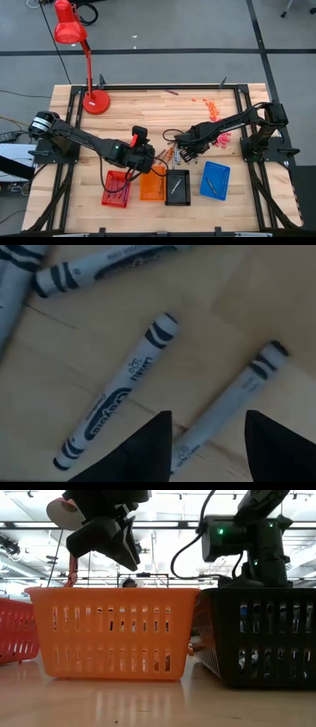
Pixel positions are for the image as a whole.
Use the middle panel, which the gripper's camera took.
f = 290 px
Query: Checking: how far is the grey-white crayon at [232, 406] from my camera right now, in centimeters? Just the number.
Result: 11.0
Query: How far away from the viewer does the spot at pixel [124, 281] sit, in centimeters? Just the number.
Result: 9.9
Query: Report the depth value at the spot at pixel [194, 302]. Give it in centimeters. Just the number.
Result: 9.8
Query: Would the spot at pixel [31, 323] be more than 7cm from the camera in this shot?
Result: Yes
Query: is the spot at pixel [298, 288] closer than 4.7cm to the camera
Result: No
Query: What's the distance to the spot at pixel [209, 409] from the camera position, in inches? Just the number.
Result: 4.4
